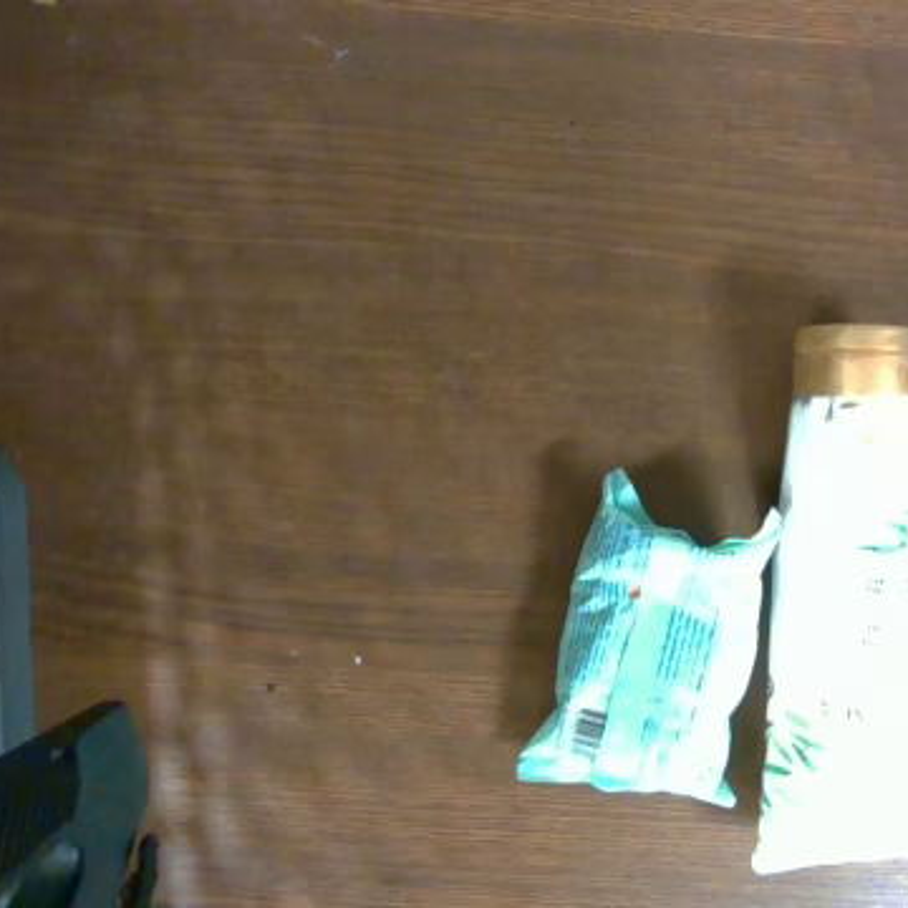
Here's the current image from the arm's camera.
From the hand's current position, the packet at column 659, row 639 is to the right.
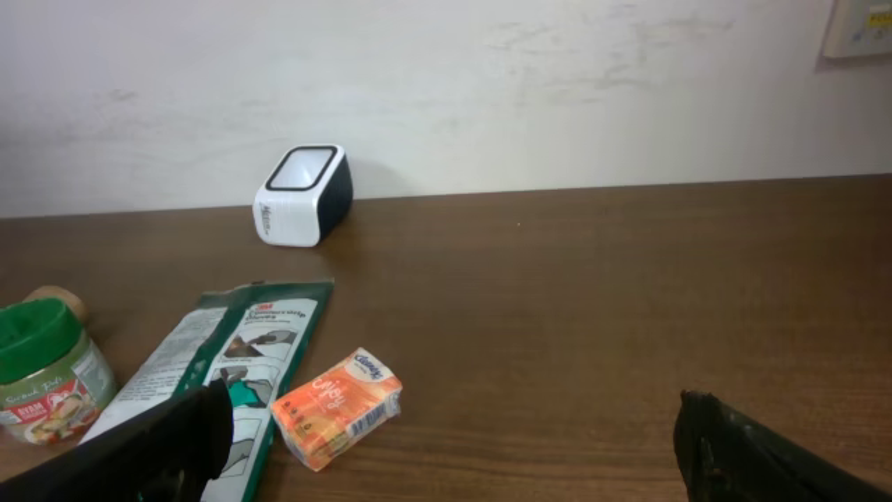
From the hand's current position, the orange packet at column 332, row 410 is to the left.
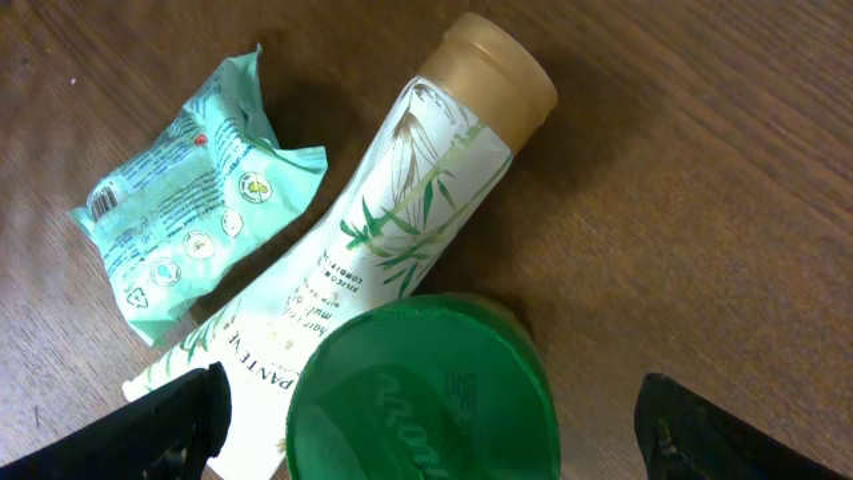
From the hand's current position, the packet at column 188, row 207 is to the left.
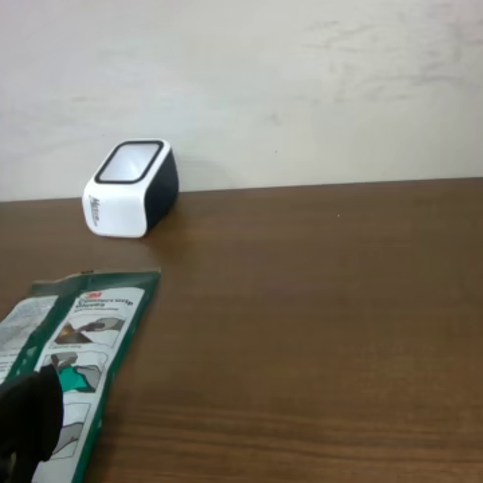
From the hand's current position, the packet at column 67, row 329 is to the left.
